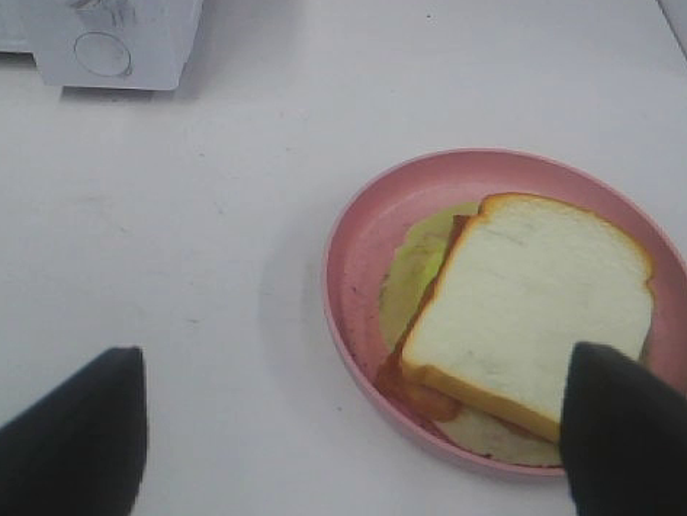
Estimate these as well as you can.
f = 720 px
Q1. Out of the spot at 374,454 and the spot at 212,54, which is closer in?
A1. spot at 374,454

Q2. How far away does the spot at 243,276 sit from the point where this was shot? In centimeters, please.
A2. 43.2

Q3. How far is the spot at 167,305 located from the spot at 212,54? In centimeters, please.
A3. 23.2

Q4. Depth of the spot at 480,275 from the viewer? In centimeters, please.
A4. 37.8

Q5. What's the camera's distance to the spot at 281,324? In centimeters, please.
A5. 41.3

